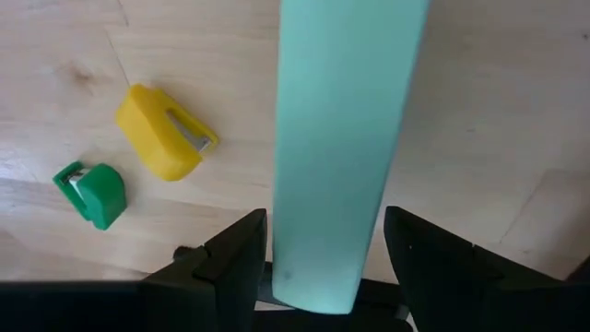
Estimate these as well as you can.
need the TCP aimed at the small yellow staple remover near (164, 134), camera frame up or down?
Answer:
up
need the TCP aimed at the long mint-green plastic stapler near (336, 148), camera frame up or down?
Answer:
up
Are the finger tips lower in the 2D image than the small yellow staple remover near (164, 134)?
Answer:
yes
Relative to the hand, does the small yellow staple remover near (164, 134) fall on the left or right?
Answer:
left
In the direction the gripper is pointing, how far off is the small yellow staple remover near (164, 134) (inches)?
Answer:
0.7
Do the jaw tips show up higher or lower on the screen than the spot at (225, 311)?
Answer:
higher
